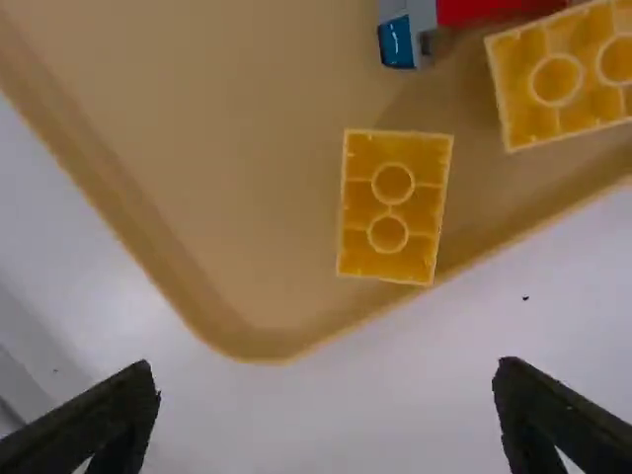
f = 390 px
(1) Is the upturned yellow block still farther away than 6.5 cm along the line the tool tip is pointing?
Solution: nope
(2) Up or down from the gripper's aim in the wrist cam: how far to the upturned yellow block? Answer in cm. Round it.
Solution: Shift 3 cm up to line up.
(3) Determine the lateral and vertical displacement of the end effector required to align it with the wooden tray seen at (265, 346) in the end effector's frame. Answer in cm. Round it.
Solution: Shift 3 cm to the left and 4 cm down.
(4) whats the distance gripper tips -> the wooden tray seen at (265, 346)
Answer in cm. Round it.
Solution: Distance is 8 cm.
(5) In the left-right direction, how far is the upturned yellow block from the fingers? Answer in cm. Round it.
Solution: That's 2 cm to the right.
